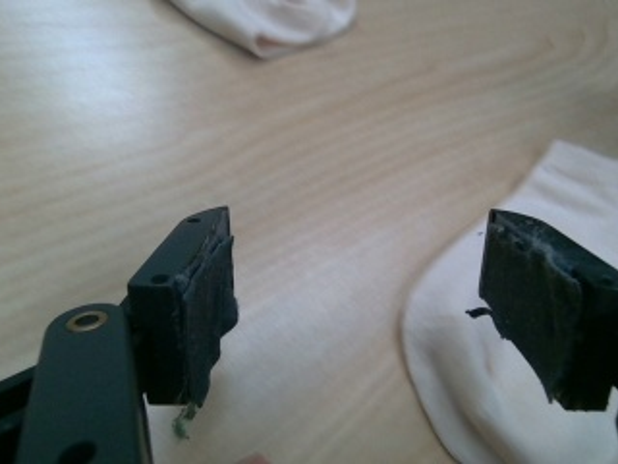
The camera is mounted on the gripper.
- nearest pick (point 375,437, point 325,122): point 375,437
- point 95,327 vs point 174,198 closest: point 95,327
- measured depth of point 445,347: 13.1 centimeters
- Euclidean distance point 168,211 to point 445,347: 10.1 centimeters
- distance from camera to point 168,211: 14.2 centimeters
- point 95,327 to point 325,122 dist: 14.8 centimeters
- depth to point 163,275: 6.8 centimeters
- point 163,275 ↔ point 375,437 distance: 7.6 centimeters
